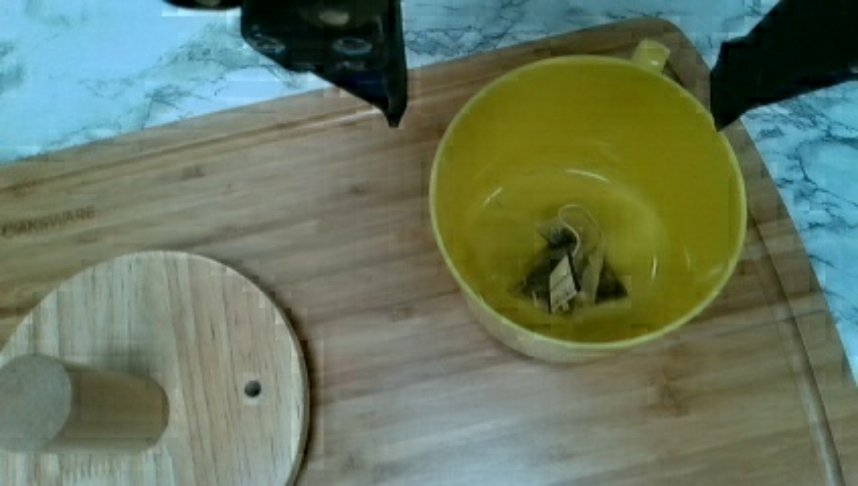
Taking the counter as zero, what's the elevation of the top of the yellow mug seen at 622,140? Roughly 10.1 cm
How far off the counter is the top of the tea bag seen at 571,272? Roughly 5.5 cm
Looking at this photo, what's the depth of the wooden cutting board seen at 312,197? Roughly 31.8 cm
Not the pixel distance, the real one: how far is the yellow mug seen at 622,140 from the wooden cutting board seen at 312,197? Roughly 15.3 cm
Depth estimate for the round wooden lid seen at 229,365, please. Roughly 26.7 cm
